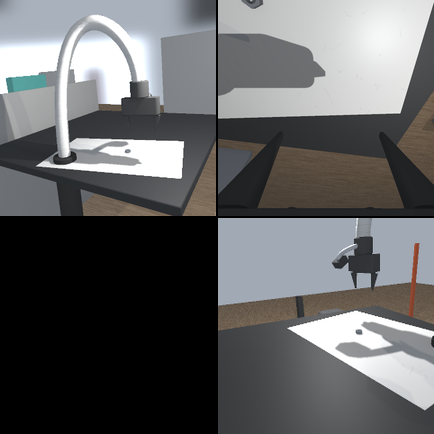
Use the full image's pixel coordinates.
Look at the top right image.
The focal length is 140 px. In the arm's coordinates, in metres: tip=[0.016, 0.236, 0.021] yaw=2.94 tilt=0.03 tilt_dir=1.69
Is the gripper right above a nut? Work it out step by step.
Nut: pixel (247, 0)
Going straight down, the gripper lands at: (331, 77)
Gap right in the image ≈ -0.093 m
Gap up in the image ≈ 0.097 m
Image right, in the arm's axes = (cos(yaw), sin(yaw)) = (cos(2.94), sin(2.94)) = (-0.980, 0.200)
Image up, in the arm's axes = (-sin(yaw), cos(yaw)) = (-0.200, -0.980)
Move = gap right · image right + gap up · image up = -0.093 · (-0.980, 0.200) + 0.097 · (-0.200, -0.980) = (0.072, -0.114) m
Goal = tip + move = (0.016, 0.236) + (0.072, -0.114) = (0.088, 0.122) m
Length of the move = √(0.072² + (-0.114)²) = 0.135 m
Lined up (within 0.02 m)? 0.135 ≥ 0.02, so no
